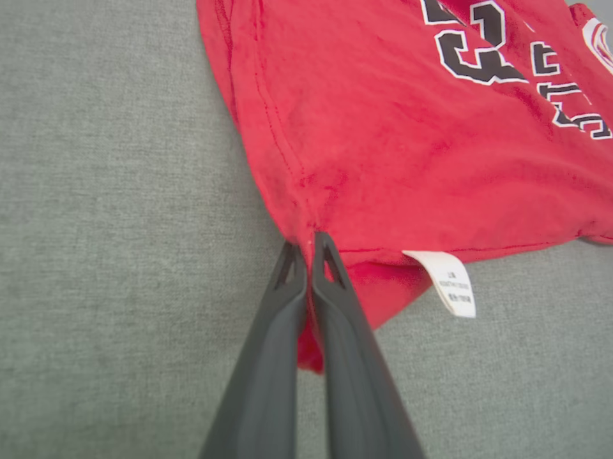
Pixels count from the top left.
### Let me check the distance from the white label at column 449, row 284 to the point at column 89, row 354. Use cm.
13.7 cm

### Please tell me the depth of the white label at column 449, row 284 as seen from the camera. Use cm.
11.4 cm

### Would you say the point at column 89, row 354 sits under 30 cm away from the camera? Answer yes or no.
yes

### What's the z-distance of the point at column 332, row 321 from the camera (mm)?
71 mm

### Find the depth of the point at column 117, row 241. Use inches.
5.2 in

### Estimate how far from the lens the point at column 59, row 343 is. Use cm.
11.8 cm

